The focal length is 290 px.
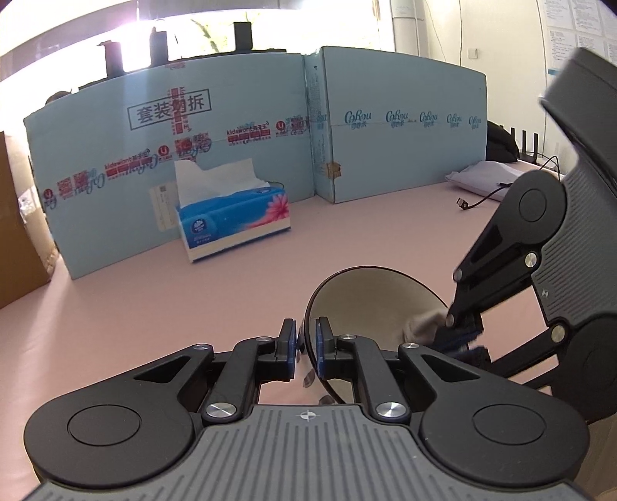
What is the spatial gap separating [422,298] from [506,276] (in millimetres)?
77

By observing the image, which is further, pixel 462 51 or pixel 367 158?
pixel 462 51

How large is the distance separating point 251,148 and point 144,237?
0.737 feet

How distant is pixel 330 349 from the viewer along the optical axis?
0.112 meters

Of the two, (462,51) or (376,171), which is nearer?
(376,171)

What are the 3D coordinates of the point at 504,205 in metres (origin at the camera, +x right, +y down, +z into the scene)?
(0.105, -0.028, 0.125)

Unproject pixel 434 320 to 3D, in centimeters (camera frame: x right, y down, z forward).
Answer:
(8.0, 3.9, 16.5)

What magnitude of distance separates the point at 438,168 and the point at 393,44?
5.610ft

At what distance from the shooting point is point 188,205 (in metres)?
0.369

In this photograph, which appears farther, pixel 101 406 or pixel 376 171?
pixel 376 171

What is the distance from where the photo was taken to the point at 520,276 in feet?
0.359

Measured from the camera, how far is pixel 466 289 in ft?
0.471

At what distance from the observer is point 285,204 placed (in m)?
0.399

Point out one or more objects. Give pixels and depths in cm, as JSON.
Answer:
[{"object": "pink bench", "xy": [155, 300], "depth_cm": 29.9}]

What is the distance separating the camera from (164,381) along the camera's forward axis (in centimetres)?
7.5

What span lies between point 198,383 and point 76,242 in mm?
417

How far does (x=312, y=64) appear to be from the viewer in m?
0.396

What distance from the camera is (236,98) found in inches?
15.52
